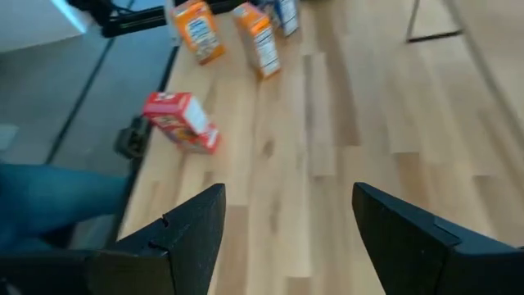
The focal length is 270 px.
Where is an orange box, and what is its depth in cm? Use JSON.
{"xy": [251, 20], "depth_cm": 45.6}
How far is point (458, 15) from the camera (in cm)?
32.2
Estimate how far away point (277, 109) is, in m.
0.50
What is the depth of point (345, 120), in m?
0.46
